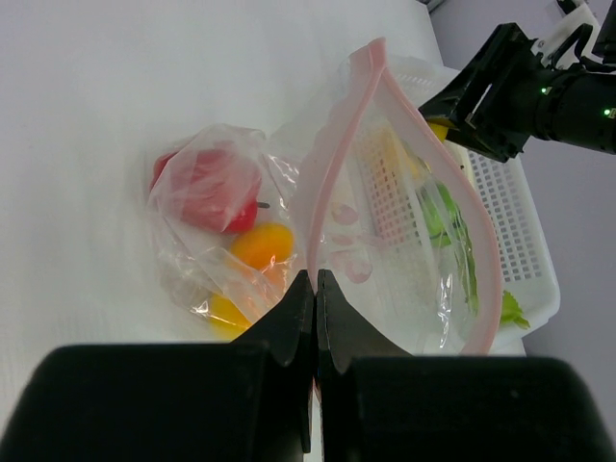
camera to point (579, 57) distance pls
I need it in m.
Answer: 0.306 meters
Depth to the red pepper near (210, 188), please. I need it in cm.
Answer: 33.9 centimeters
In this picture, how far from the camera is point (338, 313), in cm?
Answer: 9.8 centimeters
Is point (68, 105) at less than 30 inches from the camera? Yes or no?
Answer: yes
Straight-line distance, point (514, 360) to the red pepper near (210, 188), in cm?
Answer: 33.0 centimeters
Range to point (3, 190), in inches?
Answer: 11.1 inches
